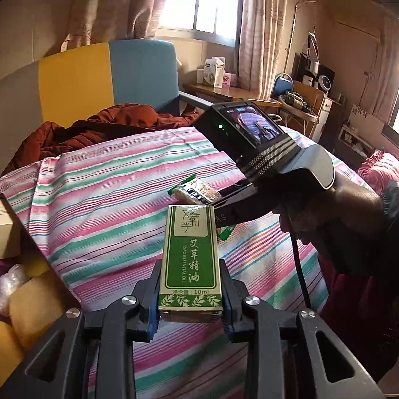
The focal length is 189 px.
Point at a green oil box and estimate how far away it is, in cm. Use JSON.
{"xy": [190, 258], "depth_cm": 10.3}
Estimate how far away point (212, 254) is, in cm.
10.5
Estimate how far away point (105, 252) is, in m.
0.209
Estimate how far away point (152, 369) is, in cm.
12.5
